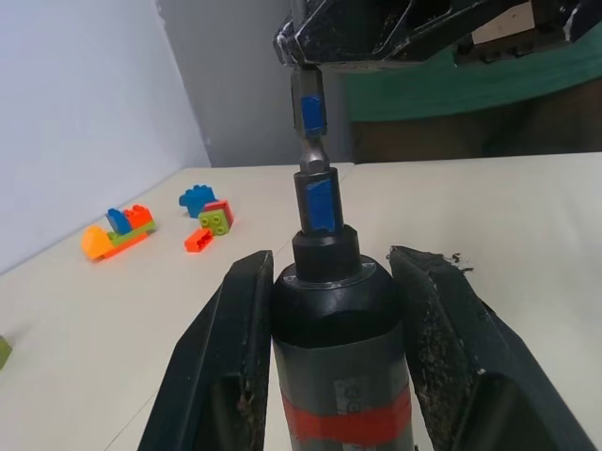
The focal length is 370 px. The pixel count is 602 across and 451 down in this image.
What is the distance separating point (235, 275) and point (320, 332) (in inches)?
0.84

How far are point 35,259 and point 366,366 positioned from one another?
24.66 inches

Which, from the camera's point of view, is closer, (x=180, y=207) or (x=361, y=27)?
(x=361, y=27)

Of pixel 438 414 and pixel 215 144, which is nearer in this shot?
pixel 438 414

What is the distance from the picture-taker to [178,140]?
0.793m

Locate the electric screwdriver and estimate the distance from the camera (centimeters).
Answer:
(334, 324), 7.8 centimeters

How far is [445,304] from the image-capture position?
65 millimetres

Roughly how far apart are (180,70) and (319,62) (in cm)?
80.7

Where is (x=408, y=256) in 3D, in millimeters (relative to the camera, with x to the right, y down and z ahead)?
(24, 6, 84)

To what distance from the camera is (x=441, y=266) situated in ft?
0.246

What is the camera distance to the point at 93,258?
0.499 meters

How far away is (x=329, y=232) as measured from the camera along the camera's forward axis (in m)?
0.083

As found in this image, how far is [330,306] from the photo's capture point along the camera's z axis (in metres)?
0.079

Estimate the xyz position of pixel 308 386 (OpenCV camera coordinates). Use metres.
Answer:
(0.002, 0.036, 0.083)

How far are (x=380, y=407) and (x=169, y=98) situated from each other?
0.810m

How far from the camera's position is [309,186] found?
0.083m

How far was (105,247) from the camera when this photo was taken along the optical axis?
49.2 cm
